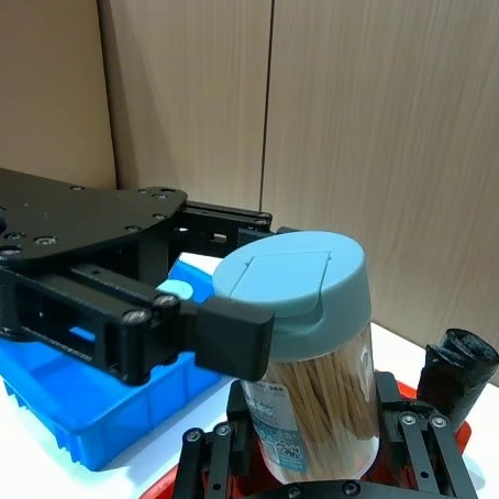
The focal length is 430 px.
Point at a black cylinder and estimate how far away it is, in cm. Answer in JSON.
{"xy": [461, 365], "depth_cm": 33.8}
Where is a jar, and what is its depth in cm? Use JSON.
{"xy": [311, 405], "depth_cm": 12.3}
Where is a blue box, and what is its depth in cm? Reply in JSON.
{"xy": [93, 414], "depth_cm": 36.0}
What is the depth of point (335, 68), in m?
0.54
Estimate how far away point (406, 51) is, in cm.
48.3
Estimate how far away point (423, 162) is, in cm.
51.3
